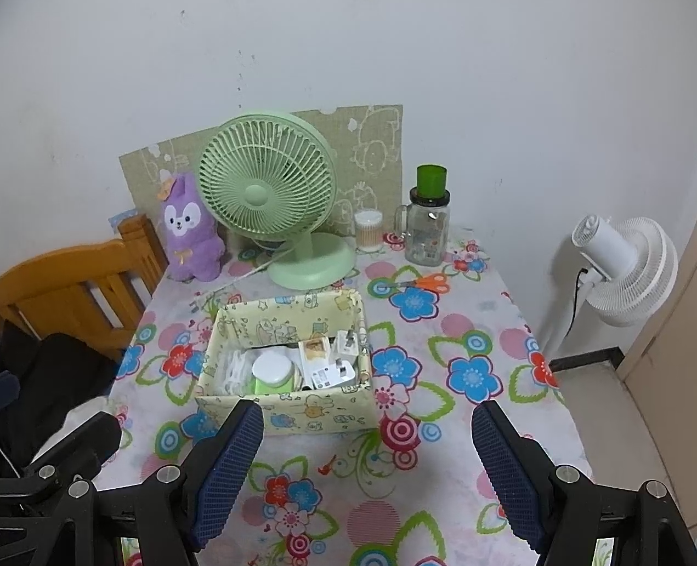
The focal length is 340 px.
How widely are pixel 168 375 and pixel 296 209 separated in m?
0.329

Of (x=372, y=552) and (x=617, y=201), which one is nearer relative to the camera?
(x=372, y=552)

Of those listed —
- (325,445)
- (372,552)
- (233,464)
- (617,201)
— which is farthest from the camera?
(617,201)

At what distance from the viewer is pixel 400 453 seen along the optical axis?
355 millimetres

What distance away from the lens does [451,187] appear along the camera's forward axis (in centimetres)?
68.3

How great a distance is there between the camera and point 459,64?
1.701 feet

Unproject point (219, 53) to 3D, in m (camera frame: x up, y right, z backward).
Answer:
(0.423, -0.238, -0.480)

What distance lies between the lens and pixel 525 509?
63 mm

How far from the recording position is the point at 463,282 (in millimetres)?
584

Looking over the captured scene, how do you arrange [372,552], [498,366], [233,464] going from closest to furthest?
[233,464]
[372,552]
[498,366]

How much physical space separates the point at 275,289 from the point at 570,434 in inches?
21.20

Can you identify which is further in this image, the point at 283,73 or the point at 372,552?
the point at 283,73

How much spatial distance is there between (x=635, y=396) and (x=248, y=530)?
5.013 ft

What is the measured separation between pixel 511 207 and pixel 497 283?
249mm

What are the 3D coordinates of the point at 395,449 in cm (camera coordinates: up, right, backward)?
(-19.5, 5.4, -36.0)

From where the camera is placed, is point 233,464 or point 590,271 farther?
point 590,271

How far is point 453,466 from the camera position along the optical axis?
13.10 inches

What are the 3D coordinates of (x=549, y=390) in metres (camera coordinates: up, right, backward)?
(-0.144, 0.280, -0.392)

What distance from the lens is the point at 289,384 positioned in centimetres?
41.3

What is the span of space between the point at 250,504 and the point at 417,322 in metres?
0.358

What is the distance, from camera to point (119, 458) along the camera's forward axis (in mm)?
356

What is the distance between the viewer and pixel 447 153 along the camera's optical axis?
63.6 cm

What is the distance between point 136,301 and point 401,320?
70.1cm
